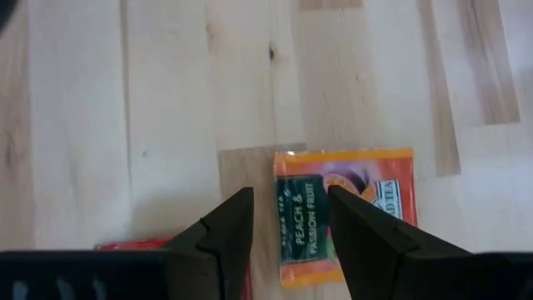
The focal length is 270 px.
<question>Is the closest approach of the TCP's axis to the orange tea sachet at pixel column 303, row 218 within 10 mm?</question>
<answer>no</answer>
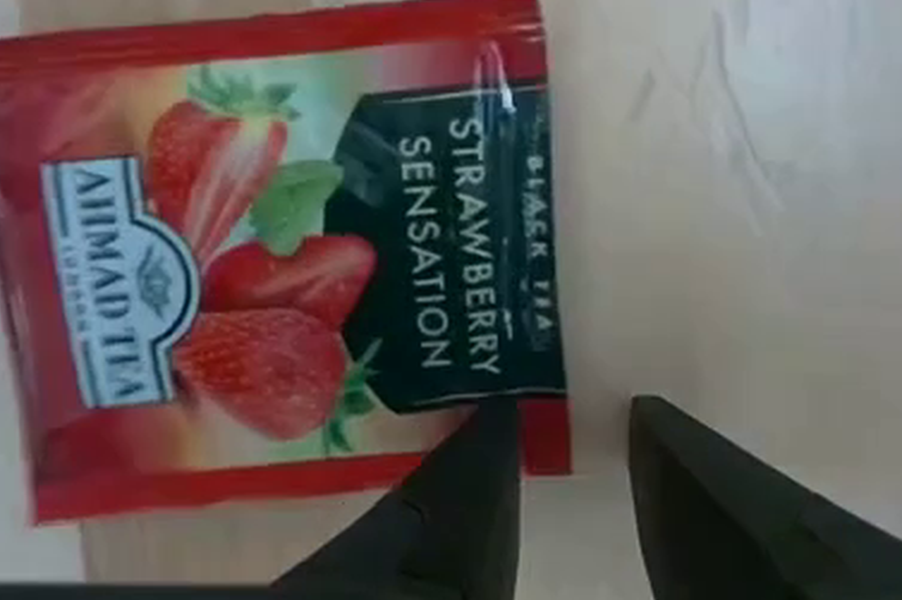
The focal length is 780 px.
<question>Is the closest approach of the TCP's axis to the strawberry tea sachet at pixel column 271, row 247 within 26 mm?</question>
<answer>no</answer>
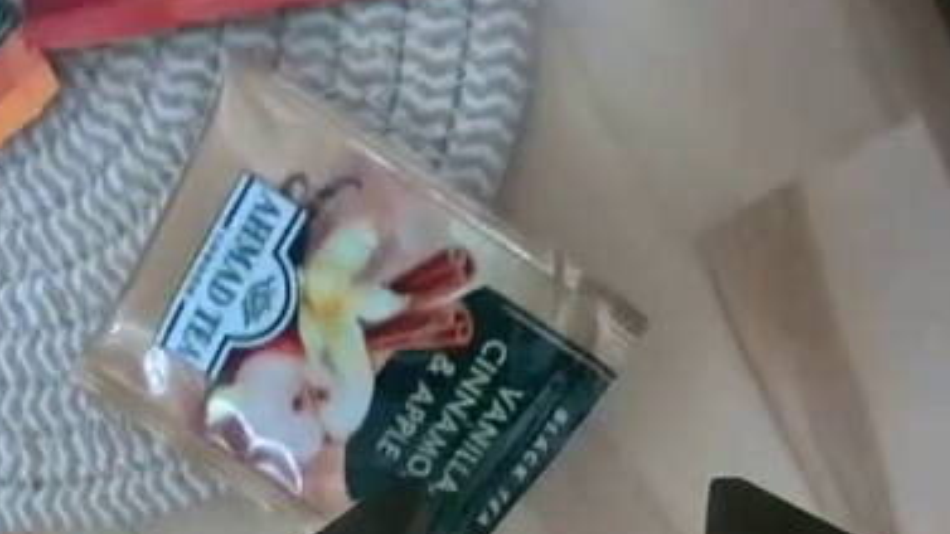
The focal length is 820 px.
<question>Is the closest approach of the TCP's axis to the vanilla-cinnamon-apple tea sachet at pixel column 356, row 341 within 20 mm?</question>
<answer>no</answer>
